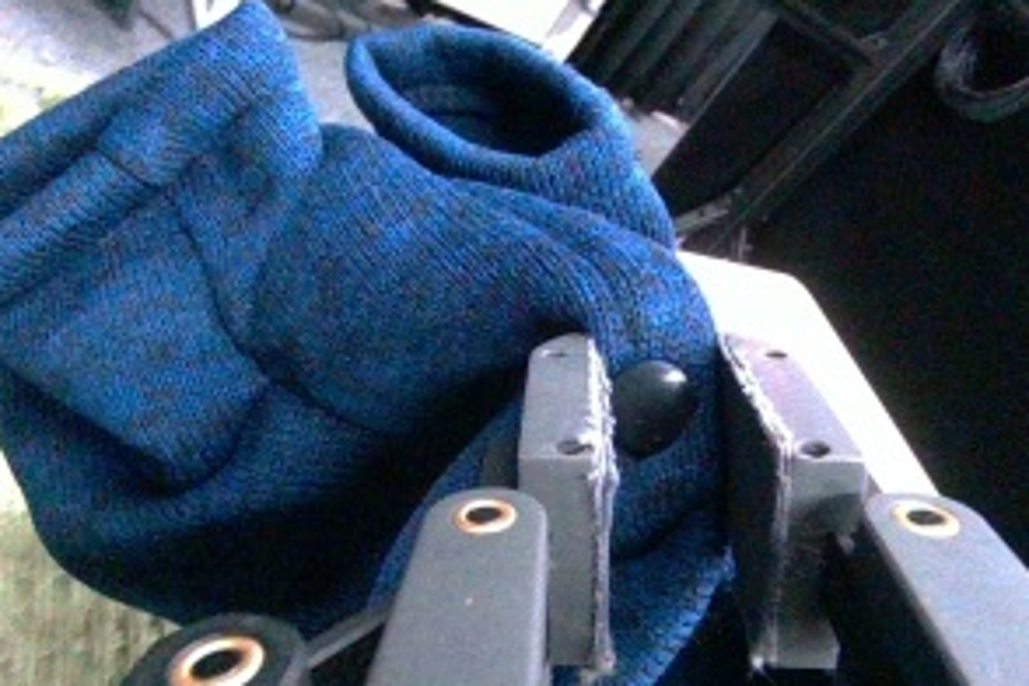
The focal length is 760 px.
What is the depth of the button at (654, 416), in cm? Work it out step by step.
Real size ≈ 1.3 cm
Edges: (654, 362), (654, 453)
Size in the image = 453 - 362 = 91 px
Distance = focal length · real size / size in the image = 760 · 1.3 / 91 = 10.9 cm
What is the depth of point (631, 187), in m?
0.137
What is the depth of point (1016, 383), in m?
1.450
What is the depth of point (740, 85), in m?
1.603
